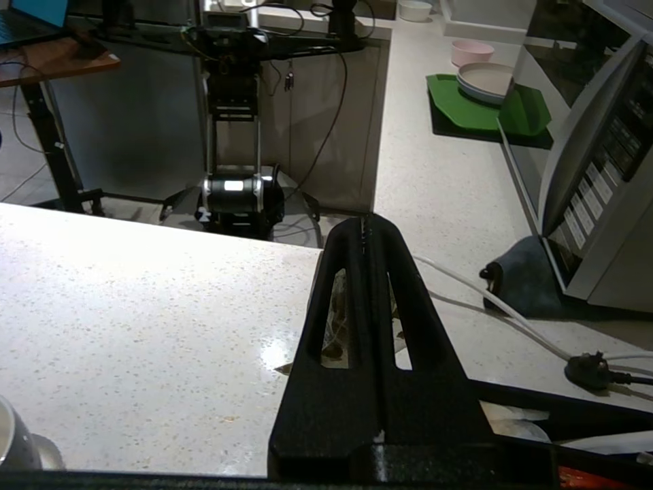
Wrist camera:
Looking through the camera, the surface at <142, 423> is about 39 centimeters away.
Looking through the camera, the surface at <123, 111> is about 164 centimeters away.
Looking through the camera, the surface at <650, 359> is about 47 centimeters away.
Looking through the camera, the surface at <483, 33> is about 138 centimeters away.
